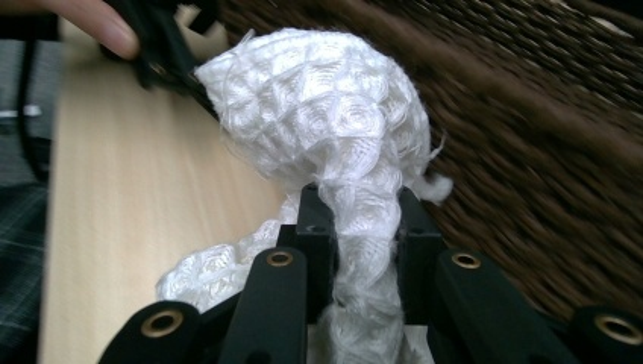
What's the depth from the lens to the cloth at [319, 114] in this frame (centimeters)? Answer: Around 8.7 centimeters.
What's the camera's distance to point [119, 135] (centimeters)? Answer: About 23.0 centimeters.
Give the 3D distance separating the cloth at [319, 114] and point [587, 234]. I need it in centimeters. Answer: Straight line: 10.4 centimeters.
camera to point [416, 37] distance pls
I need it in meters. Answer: About 0.105 meters.
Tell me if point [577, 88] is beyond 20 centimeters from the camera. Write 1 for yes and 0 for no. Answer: 1
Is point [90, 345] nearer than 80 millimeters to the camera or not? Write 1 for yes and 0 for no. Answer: 0
